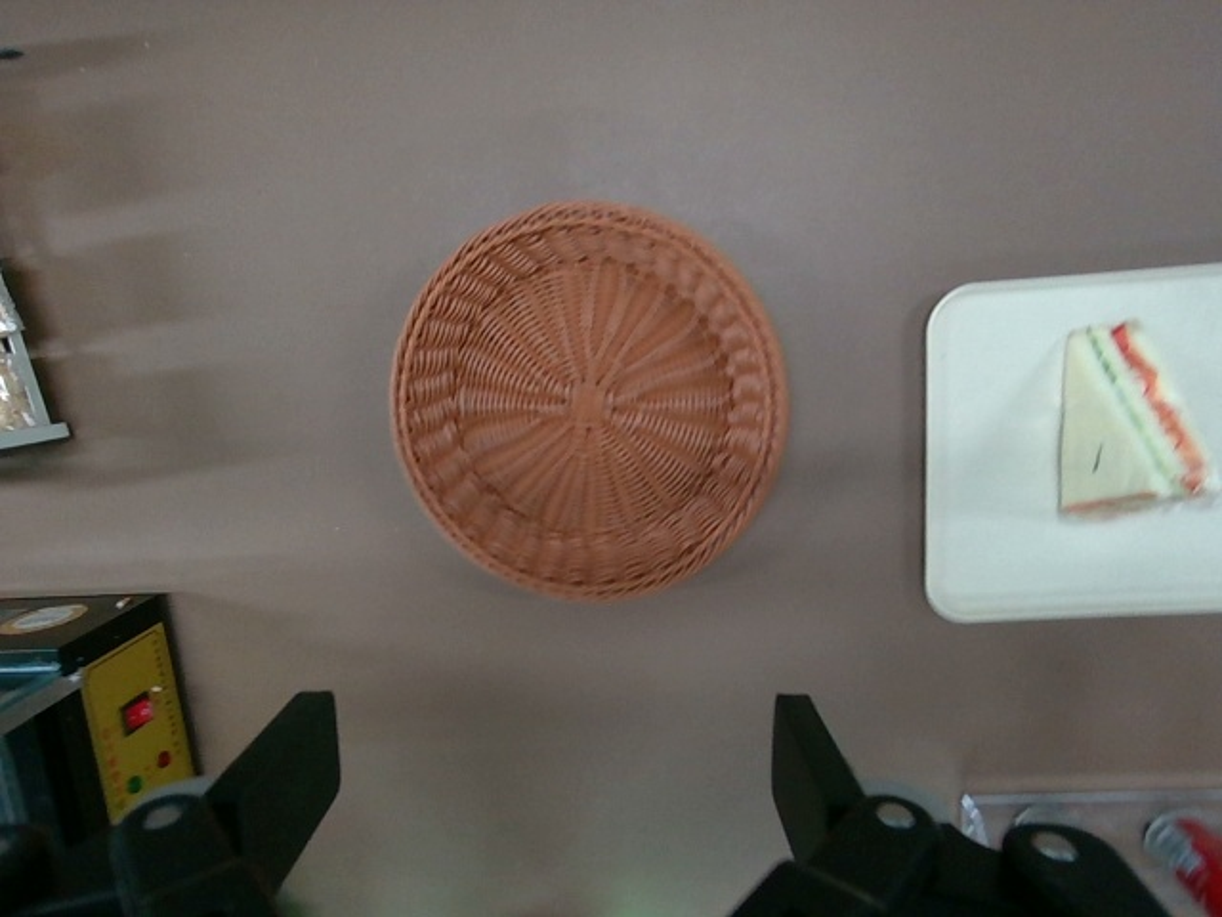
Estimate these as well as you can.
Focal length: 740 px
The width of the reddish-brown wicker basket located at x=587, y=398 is 29 centimeters.
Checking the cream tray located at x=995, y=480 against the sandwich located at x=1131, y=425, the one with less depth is the sandwich.
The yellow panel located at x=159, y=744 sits 64 centimeters from the camera.
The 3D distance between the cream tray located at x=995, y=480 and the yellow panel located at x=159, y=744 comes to 74 centimeters.
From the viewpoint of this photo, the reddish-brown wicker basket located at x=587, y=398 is 58 centimeters away.
